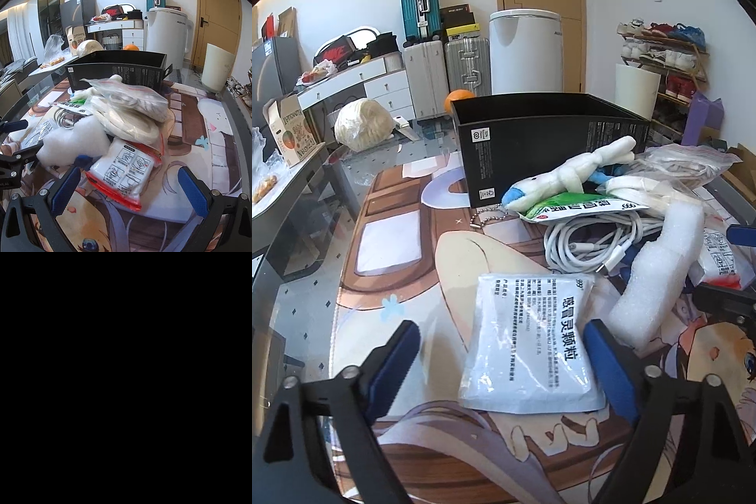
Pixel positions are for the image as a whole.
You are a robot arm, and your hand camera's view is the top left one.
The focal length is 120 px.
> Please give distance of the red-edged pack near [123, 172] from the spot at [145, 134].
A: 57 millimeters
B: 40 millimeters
B
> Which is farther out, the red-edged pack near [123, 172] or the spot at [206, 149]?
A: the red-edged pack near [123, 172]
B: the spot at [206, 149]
B
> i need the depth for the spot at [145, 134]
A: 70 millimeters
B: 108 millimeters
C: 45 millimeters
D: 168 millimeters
B
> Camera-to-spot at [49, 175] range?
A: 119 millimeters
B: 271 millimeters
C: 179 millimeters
A
